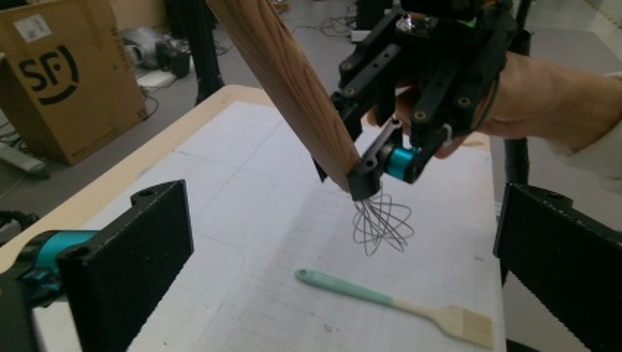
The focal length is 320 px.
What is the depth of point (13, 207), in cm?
129.7
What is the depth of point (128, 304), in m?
0.067
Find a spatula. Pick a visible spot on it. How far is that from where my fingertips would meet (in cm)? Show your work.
Where the fingertips would meet: at (338, 196), depth ≈ 11.4 cm
Spatula: at (462, 324), depth ≈ 31.0 cm
Forward = object depth − fingertip depth = 31.0 − 11.4 = 19.6 cm
Right of the fingertips ≈ 13.8 cm
Down from the fingertips ≈ 13.9 cm
Straight-line distance = √(forward² + right² + down²) = √(19.6² + 13.8² + 13.9²) = 27.7 cm
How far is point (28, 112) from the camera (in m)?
1.340
